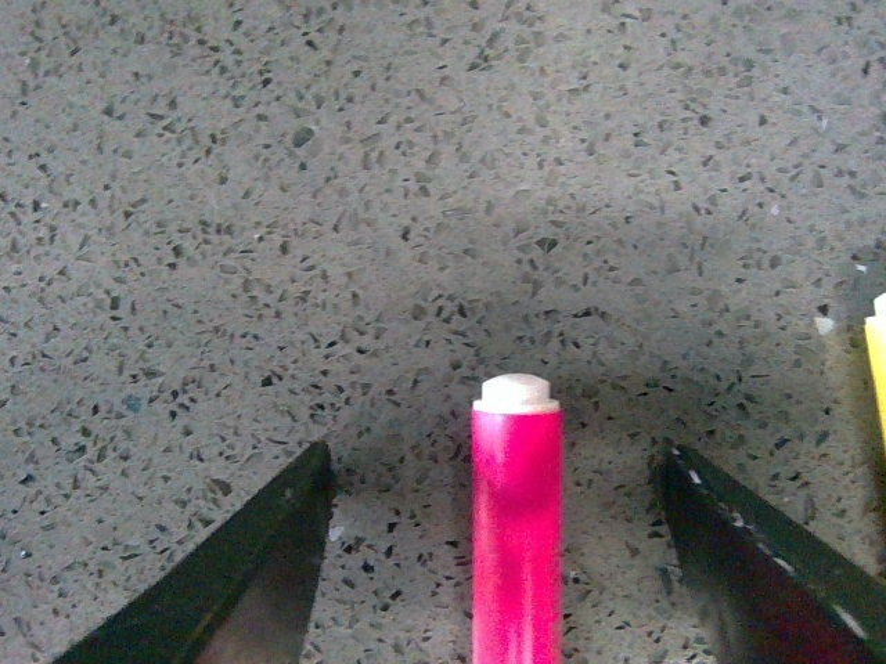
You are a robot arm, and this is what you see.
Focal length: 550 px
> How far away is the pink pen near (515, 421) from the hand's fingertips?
around 13 millimetres
